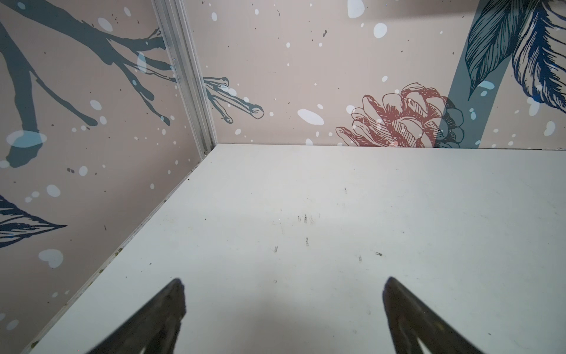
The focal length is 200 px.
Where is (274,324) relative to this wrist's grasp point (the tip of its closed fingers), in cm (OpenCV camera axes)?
(-0.6, 8.0, 8.9)

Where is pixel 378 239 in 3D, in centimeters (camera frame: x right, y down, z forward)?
(12.0, 7.8, 24.7)

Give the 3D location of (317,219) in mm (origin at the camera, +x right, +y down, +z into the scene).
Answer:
(51, 61, 280)

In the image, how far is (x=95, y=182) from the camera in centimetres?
28.8

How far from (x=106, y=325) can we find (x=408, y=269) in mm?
310

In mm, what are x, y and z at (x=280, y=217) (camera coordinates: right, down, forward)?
(-2, 61, 288)

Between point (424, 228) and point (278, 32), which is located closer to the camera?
point (424, 228)

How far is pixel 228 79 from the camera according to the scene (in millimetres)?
459

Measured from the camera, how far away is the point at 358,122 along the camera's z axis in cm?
45.8

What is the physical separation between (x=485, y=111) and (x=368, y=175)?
29.2 cm

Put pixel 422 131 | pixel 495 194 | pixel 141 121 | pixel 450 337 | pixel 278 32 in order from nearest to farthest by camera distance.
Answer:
pixel 450 337
pixel 495 194
pixel 141 121
pixel 278 32
pixel 422 131

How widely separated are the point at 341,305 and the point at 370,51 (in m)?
0.413

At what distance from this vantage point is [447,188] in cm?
31.2

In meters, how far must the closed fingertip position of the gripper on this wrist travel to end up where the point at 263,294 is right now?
0.130

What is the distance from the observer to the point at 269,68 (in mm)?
433

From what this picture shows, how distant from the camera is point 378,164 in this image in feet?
1.236

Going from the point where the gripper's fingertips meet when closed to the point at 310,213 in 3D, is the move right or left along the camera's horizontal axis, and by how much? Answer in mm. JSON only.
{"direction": "right", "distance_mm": 43}

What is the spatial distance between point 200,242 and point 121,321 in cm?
9.8

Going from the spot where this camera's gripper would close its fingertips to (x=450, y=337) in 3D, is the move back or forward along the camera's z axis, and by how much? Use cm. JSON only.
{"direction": "back", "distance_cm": 3.4}

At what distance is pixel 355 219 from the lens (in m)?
0.274

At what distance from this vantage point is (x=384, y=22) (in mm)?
365

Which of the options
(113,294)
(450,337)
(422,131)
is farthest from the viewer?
(422,131)

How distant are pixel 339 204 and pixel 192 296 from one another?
21.7cm

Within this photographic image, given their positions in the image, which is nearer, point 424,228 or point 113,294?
point 113,294

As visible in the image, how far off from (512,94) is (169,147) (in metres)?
0.697

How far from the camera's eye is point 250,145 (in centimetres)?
47.6

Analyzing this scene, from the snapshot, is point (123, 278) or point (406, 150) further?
point (406, 150)
